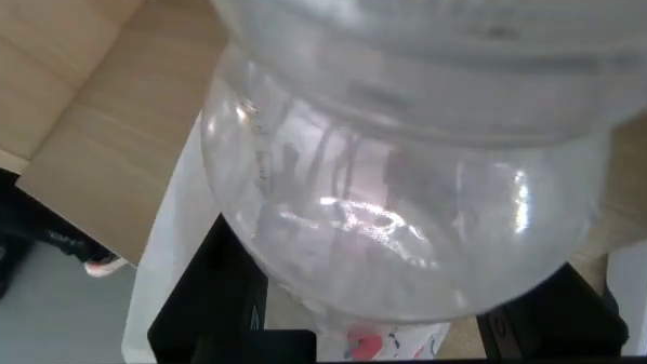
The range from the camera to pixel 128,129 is 18in.
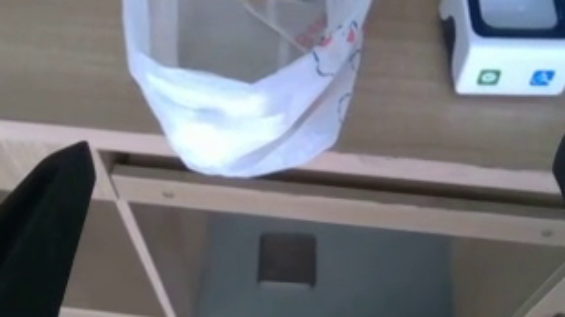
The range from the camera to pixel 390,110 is 20in.
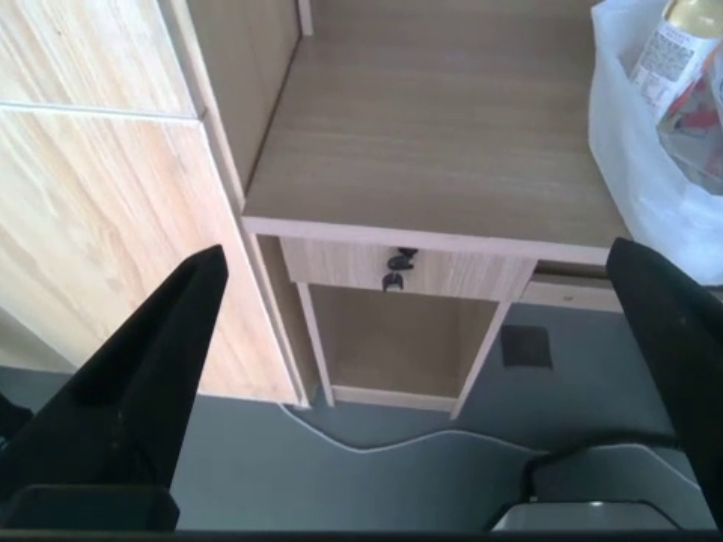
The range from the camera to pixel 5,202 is 22in.
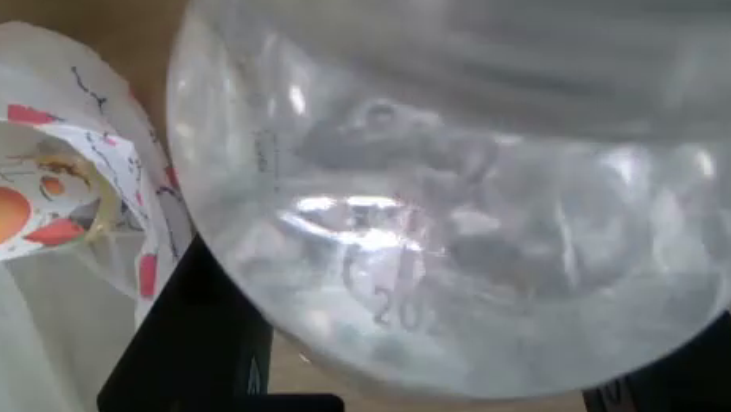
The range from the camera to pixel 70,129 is 12in.
